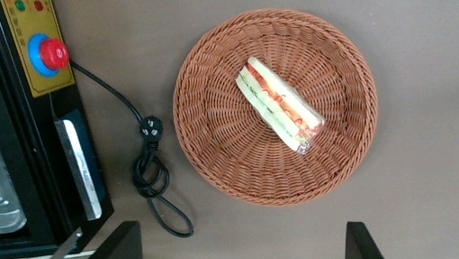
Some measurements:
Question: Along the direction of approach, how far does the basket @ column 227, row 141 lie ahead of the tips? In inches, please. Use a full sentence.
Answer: To be level with the basket @ column 227, row 141, the gripper must still advance 15.9 in.

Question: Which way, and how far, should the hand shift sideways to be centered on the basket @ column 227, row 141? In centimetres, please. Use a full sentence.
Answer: With respect to the gripper tips, the lateral displacement of the basket @ column 227, row 141 is 6.0 cm left.

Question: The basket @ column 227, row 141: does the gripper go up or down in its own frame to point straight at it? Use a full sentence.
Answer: In gripper coordinates, pointing straight at the basket @ column 227, row 141 requires the gripper to move down.

